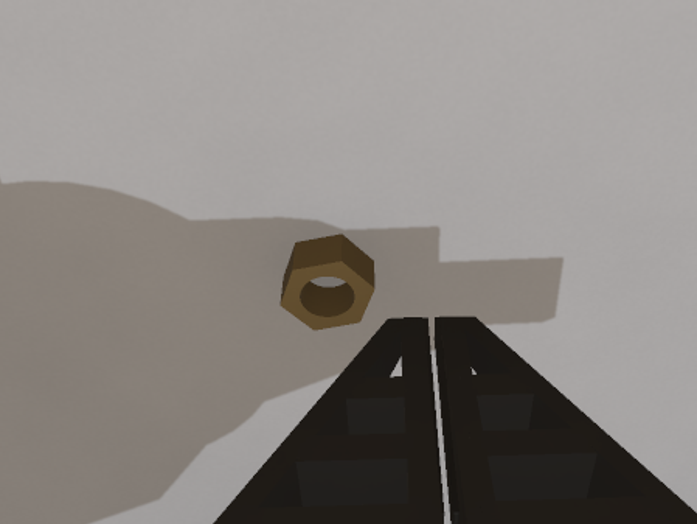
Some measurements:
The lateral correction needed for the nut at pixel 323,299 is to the left.
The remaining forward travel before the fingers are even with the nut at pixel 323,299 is 0.018 m.
